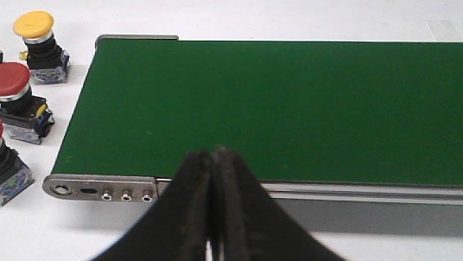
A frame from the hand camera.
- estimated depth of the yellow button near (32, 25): 41.2 cm
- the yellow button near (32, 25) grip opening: 3.6 cm
